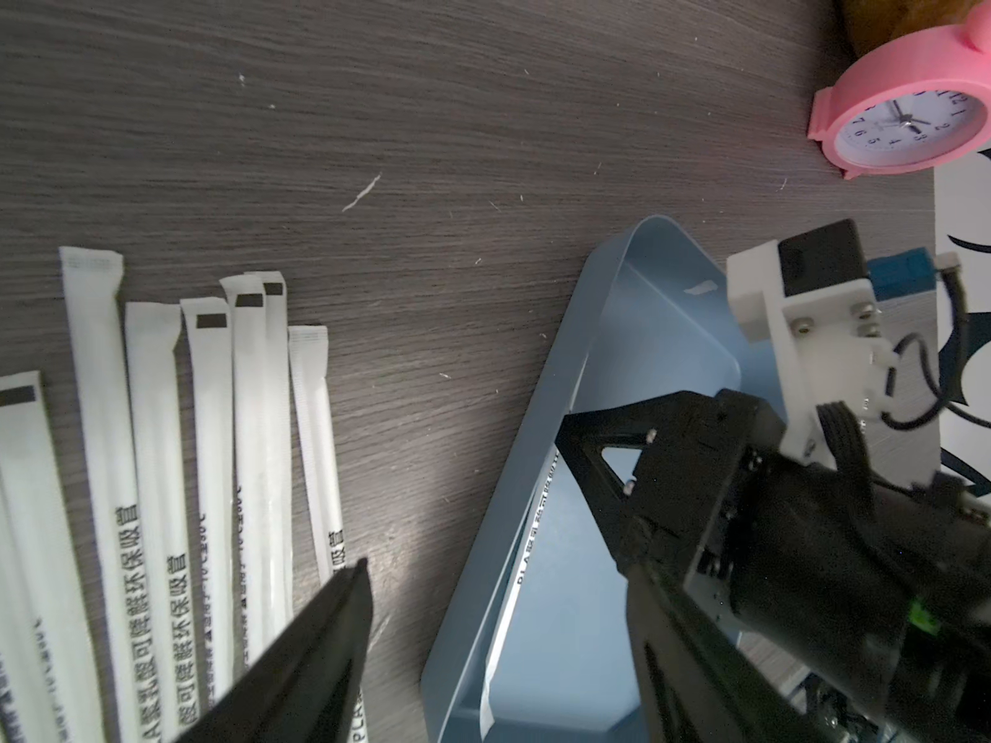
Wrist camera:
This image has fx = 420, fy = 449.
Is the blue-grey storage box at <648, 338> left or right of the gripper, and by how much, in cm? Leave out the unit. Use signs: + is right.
10.1
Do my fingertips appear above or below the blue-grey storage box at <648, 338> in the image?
below
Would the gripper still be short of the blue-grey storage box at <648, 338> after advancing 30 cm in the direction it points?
no
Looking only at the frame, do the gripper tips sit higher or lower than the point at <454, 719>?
higher
